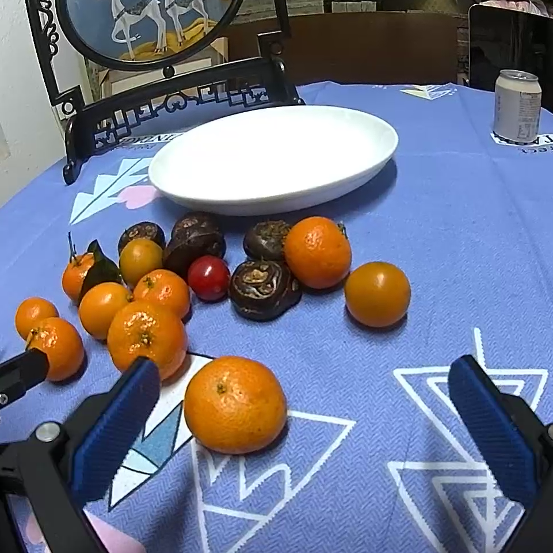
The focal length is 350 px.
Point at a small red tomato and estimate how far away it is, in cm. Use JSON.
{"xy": [208, 274], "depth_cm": 21.9}
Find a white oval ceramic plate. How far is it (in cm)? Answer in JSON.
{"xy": [272, 160], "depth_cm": 37.4}
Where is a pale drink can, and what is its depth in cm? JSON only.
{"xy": [518, 92], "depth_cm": 33.9}
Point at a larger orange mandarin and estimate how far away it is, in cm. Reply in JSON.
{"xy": [144, 328], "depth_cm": 16.8}
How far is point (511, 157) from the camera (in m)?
0.350
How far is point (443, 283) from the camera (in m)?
0.217
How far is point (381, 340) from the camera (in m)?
0.192
